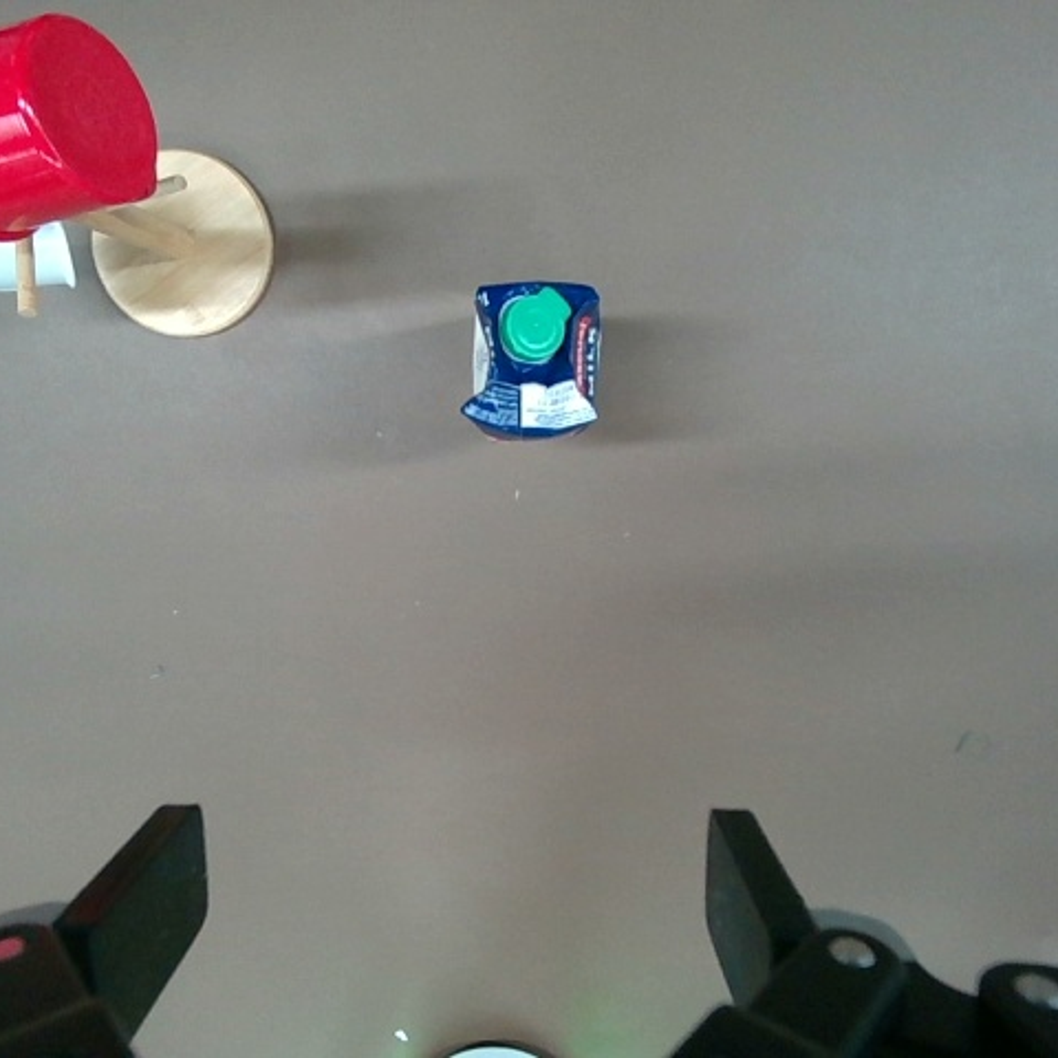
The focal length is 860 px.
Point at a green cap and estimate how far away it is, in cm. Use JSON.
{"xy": [534, 318], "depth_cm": 41.8}
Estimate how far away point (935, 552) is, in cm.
63.2
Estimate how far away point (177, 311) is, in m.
0.599
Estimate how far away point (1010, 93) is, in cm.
57.3
